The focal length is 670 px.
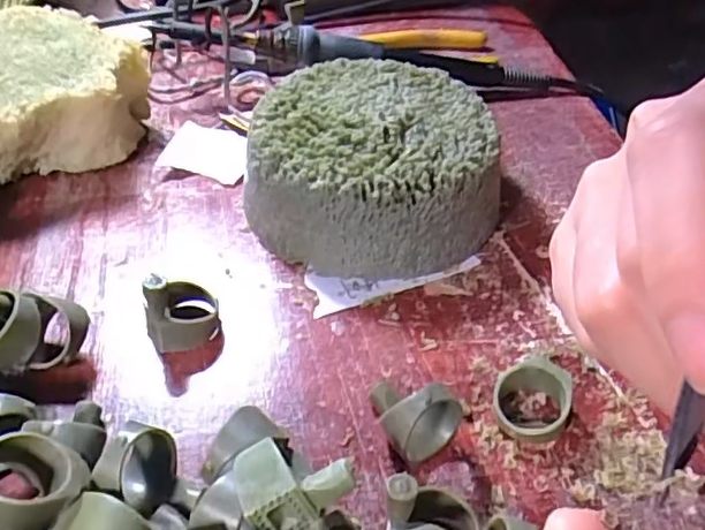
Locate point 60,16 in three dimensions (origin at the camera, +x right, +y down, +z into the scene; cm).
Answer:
(-14.5, -12.3, 33.1)

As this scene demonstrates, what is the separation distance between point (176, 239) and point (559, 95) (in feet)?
0.745

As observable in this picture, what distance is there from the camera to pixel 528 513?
0.650 feet

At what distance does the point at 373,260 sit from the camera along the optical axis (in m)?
0.259

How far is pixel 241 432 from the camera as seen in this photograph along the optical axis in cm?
18.9

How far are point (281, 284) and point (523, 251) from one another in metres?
0.103

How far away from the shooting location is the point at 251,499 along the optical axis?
0.170 metres

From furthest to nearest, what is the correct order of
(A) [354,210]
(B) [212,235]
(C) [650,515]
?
1. (B) [212,235]
2. (A) [354,210]
3. (C) [650,515]

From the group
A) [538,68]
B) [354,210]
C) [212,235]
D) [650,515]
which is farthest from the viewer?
[538,68]

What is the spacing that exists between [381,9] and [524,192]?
19.5 centimetres

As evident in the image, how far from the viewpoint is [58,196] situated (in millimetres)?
297

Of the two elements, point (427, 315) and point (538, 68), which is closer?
point (427, 315)

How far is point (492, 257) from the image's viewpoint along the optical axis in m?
0.277

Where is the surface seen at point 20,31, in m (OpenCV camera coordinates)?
(-0.158, -0.111, 0.318)

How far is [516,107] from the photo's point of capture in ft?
1.193

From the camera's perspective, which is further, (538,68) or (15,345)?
(538,68)

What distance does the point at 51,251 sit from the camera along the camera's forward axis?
274 millimetres

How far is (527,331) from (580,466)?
0.183ft

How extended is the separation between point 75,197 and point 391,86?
14.8cm

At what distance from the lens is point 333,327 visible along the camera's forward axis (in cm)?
24.9

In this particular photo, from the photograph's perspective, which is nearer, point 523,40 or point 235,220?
point 235,220

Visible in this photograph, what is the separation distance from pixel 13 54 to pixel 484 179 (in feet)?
0.716

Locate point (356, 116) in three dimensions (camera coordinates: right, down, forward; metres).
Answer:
(0.002, -0.060, 0.268)
